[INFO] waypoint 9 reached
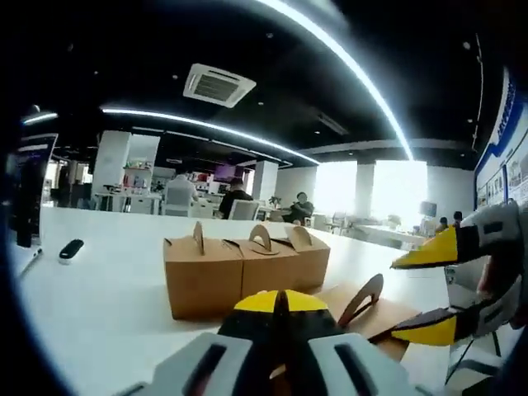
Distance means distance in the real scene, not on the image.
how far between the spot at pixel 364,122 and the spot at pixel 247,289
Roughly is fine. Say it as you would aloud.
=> three hundred sixty-eight centimetres
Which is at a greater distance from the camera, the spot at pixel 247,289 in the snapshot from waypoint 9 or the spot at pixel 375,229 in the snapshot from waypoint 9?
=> the spot at pixel 375,229 in the snapshot from waypoint 9
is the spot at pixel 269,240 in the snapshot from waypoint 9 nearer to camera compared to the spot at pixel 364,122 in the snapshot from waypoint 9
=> yes
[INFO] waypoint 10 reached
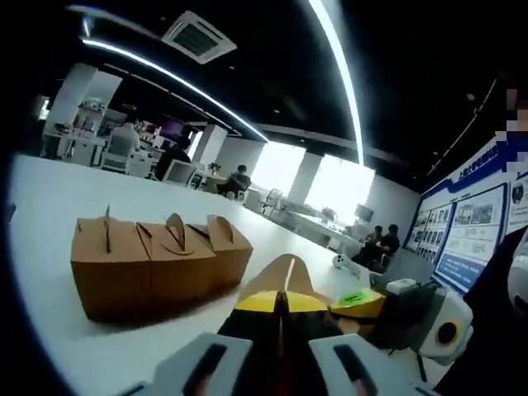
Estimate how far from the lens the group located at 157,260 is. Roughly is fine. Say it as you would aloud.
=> fifteen centimetres
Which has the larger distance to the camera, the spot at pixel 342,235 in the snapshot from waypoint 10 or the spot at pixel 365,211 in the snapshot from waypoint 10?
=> the spot at pixel 365,211 in the snapshot from waypoint 10
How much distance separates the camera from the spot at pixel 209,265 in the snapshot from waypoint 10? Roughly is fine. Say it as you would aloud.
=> twenty-two centimetres
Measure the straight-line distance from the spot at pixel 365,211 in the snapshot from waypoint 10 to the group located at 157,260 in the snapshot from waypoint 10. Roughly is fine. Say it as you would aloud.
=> four hundred forty-nine centimetres
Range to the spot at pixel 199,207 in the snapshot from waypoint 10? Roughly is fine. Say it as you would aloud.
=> seventy-four centimetres
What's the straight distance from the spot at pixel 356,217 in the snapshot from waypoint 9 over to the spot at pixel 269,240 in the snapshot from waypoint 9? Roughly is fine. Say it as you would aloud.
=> four hundred fifty-four centimetres
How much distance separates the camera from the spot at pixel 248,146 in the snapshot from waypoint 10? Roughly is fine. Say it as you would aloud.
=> five hundred twenty-two centimetres
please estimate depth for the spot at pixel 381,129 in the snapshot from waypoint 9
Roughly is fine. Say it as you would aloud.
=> two hundred ninety-one centimetres
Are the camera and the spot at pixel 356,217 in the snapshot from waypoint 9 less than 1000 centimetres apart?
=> yes
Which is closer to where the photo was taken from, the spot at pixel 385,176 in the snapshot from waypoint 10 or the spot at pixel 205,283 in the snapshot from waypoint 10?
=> the spot at pixel 205,283 in the snapshot from waypoint 10
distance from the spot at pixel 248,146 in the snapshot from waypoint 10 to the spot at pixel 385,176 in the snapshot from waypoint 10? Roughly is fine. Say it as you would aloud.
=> four hundred fourteen centimetres
